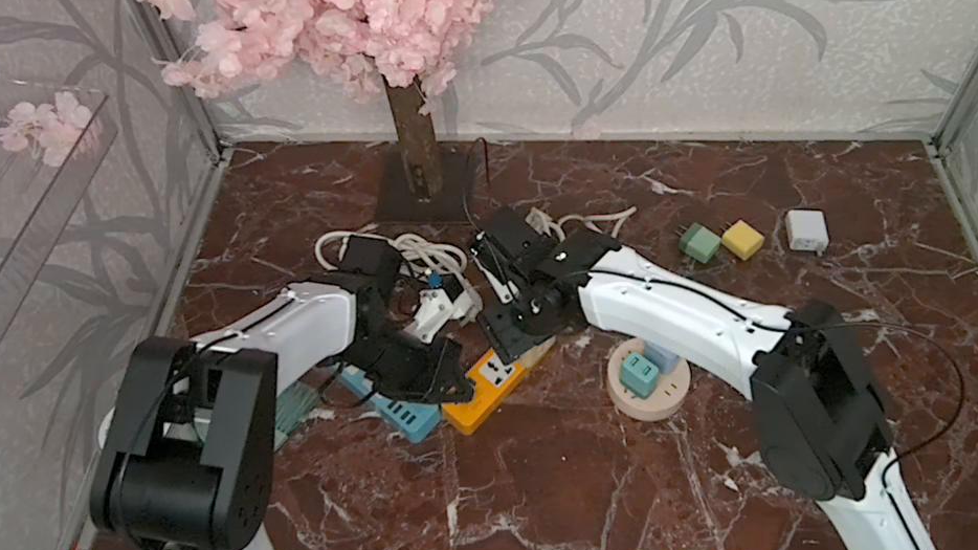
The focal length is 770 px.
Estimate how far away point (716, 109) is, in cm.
123.7
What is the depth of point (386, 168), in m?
1.190
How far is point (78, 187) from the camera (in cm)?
74.8
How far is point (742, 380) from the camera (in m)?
0.577
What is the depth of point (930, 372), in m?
0.973
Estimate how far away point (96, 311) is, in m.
0.971
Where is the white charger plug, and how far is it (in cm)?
(805, 232), 109.3 cm
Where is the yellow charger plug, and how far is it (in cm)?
(739, 237), 109.3 cm
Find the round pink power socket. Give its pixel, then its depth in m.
(642, 390), 0.906 m
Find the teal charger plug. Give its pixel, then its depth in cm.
(638, 374), 89.3 cm
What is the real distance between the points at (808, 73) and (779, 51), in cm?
6.9
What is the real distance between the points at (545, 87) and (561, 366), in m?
0.446
